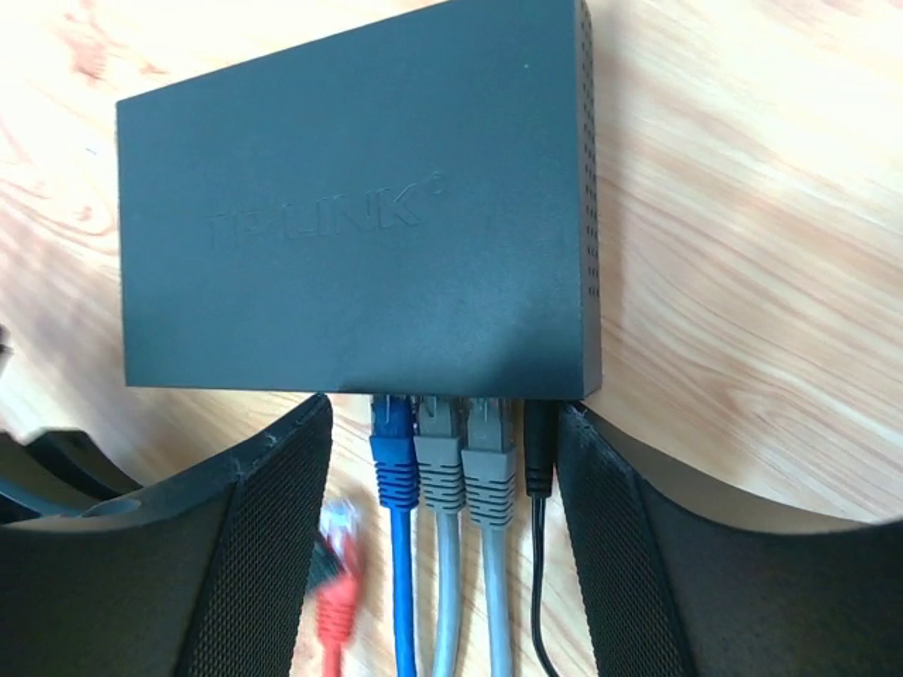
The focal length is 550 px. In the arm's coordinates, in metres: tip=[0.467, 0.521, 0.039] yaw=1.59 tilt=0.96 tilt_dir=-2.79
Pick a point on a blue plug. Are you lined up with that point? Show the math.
Blue plug: at (394, 459)
Spot straight below the gripper: (441, 410)
Error right in the picture ≈ -0.014 m
Error up in the picture ≈ -0.014 m
Picture right, in the arm's axes = (cos(yaw), sin(yaw)) = (cos(1.59), sin(1.59)) = (-0.019, 1.000)
Picture up, in the arm's axes = (-sin(yaw), cos(yaw)) = (-1.000, -0.019)
Move = error right × picture right + error up × picture up = -0.014 × (-0.019, 1.000) + (-0.014) × (-1.000, -0.019) = (0.014, -0.014) m
Goal = tip + move = (0.467, 0.521) + (0.014, -0.014) = (0.481, 0.507) m
Length of the move = √(0.014² + (-0.014)²) = 0.01980 m
Lined up (within 0.02 m)? 0.01980 < 0.02, so yes
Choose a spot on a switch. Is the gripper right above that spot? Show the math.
Switch: at (352, 212)
Spot straight below the gripper: (441, 410)
Error right in the picture ≈ -0.019 m
Error up in the picture ≈ 0.053 m
Picture right, in the arm's axes = (cos(yaw), sin(yaw)) = (cos(1.59), sin(1.59)) = (-0.019, 1.000)
Picture up, in the arm's axes = (-sin(yaw), cos(yaw)) = (-1.000, -0.019)
Move = error right × picture right + error up × picture up = -0.019 × (-0.019, 1.000) + 0.053 × (-1.000, -0.019) = (-0.053, -0.020) m
Goal = tip + move = (0.467, 0.521) + (-0.053, -0.020) = (0.414, 0.501) m
Length of the move = √((-0.053)² + (-0.020)²) = 0.057 m
Lined up (within 0.02 m)? 0.057 ≥ 0.02, so no
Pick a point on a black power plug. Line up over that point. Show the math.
Black power plug: at (539, 452)
Spot straight below the gripper: (441, 410)
Error right in the picture ≈ 0.026 m
Error up in the picture ≈ -0.009 m
Picture right, in the arm's axes = (cos(yaw), sin(yaw)) = (cos(1.59), sin(1.59)) = (-0.019, 1.000)
Picture up, in the arm's axes = (-sin(yaw), cos(yaw)) = (-1.000, -0.019)
Move = error right × picture right + error up × picture up = 0.026 × (-0.019, 1.000) + (-0.009) × (-1.000, -0.019) = (0.009, 0.026) m
Goal = tip + move = (0.467, 0.521) + (0.009, 0.026) = (0.476, 0.547) m
Length of the move = √(0.009² + 0.026²) = 0.028 m
Lined up before the move (within 0.02 m)? 0.028 ≥ 0.02, so no
